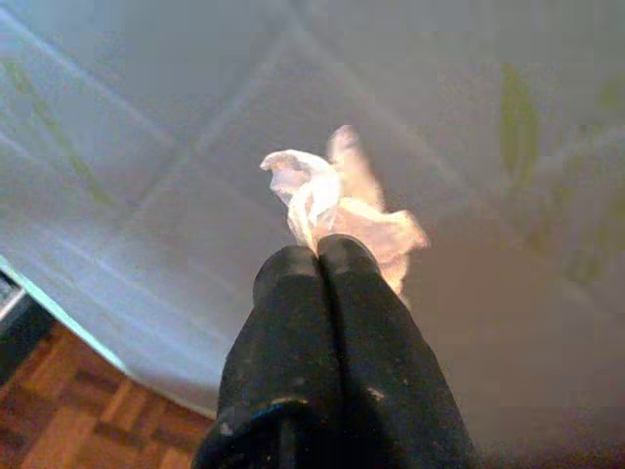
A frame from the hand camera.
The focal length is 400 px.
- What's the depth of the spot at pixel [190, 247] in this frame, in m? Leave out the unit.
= 0.304
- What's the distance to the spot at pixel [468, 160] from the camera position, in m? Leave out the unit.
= 0.160
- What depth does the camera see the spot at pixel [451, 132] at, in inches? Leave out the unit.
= 6.0
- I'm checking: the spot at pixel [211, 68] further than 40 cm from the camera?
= No
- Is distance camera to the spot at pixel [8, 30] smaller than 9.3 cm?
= No
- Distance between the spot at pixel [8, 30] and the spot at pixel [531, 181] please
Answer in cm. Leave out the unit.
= 25.2
